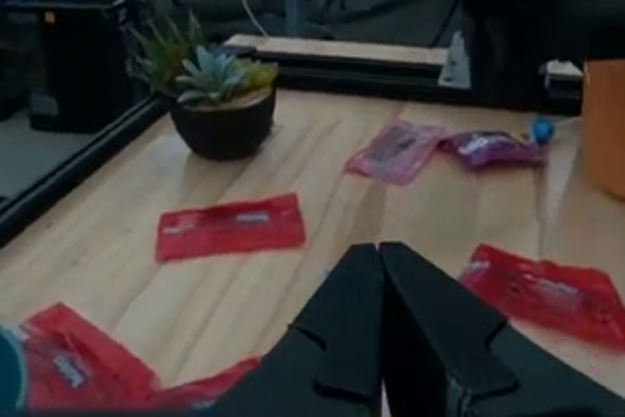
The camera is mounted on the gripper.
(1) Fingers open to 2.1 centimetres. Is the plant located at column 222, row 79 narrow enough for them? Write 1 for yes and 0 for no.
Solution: 0
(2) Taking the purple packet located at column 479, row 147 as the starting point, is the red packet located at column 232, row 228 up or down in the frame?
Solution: down
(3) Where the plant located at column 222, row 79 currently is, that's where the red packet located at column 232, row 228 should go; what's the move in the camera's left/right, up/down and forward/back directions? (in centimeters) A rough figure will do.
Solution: left by 2 centimetres / up by 12 centimetres / forward by 6 centimetres
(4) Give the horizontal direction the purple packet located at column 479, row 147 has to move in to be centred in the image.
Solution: left
